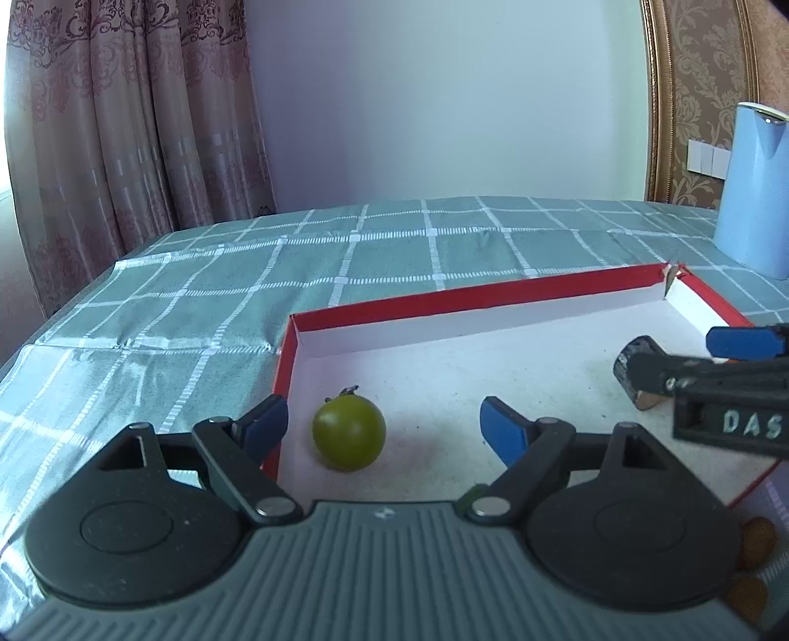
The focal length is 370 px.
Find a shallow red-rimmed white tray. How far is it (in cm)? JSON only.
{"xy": [535, 343], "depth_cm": 23.4}
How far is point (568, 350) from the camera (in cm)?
22.3
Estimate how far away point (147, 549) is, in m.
0.041
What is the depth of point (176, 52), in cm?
67.0
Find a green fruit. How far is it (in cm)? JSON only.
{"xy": [349, 428], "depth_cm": 15.4}
